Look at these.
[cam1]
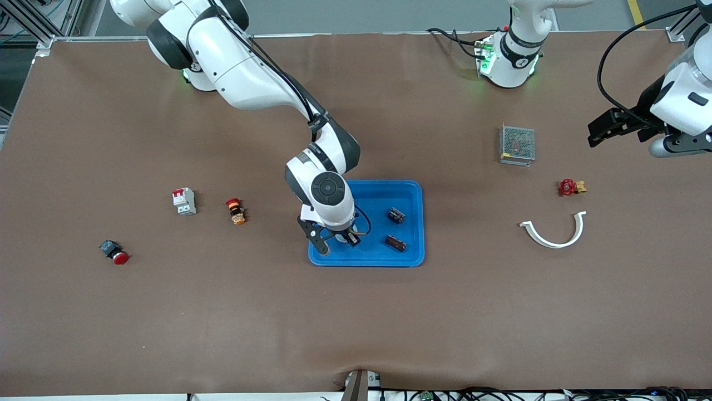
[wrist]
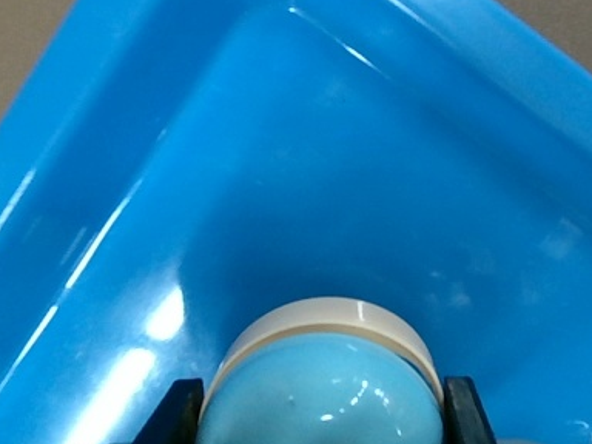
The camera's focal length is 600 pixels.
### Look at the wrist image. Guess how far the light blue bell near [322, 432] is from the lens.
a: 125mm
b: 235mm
a: 125mm

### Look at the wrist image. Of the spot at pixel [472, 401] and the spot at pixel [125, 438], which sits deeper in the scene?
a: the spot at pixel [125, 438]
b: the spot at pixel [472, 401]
a: the spot at pixel [125, 438]

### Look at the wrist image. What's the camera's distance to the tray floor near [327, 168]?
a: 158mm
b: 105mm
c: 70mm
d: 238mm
a: 158mm

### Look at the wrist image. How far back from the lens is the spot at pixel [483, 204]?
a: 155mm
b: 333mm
a: 155mm

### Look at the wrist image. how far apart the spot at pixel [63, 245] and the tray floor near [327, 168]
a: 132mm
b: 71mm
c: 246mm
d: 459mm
b: 71mm

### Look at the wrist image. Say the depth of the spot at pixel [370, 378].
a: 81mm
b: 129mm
b: 129mm

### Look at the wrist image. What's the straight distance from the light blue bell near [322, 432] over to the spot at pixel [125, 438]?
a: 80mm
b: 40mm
a: 80mm

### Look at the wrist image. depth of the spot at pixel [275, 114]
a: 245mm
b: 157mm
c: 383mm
b: 157mm

